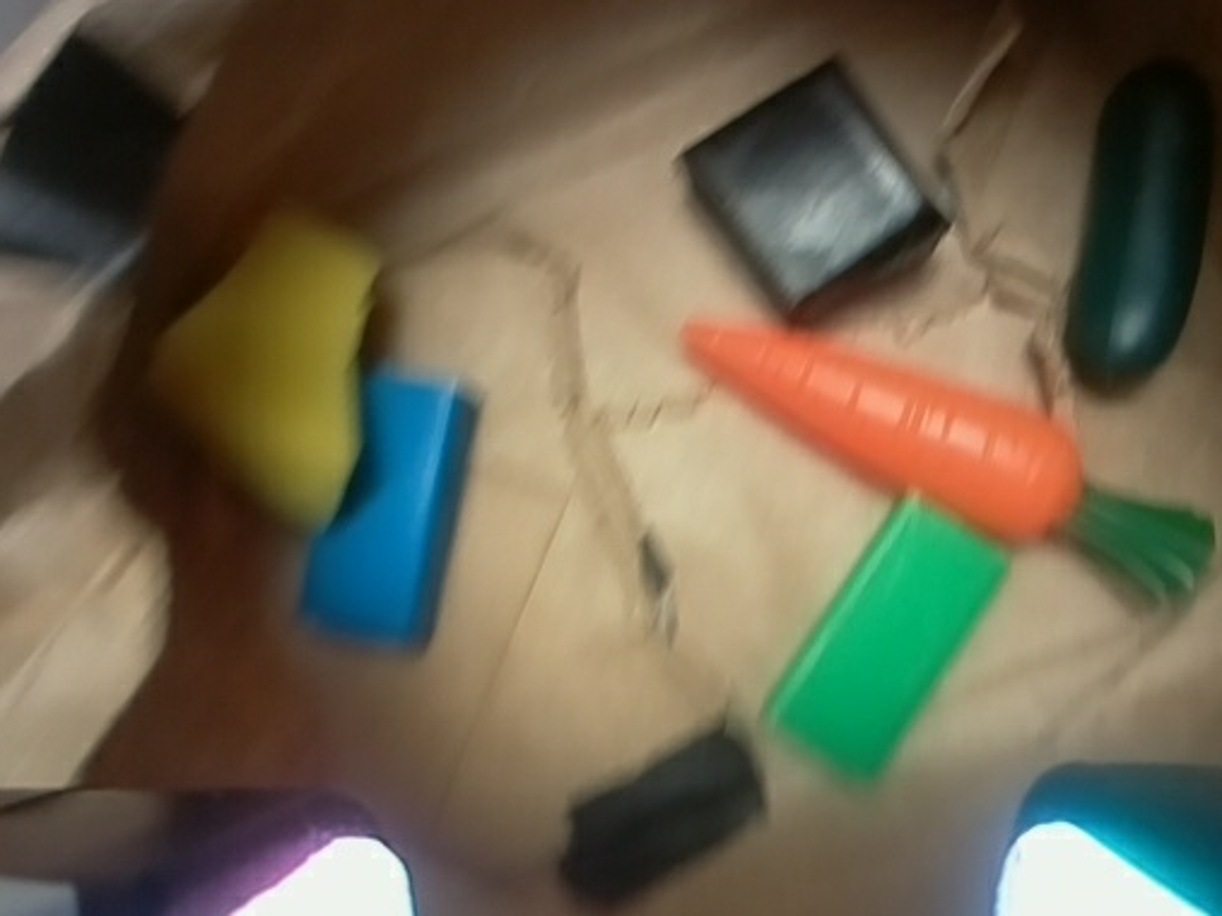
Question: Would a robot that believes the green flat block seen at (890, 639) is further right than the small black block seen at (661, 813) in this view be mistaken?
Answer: No

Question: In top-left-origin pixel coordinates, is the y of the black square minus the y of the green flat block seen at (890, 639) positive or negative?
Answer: Negative

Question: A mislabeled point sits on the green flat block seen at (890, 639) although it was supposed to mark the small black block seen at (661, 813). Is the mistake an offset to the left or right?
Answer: Right

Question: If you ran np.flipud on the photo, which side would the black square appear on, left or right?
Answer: Right

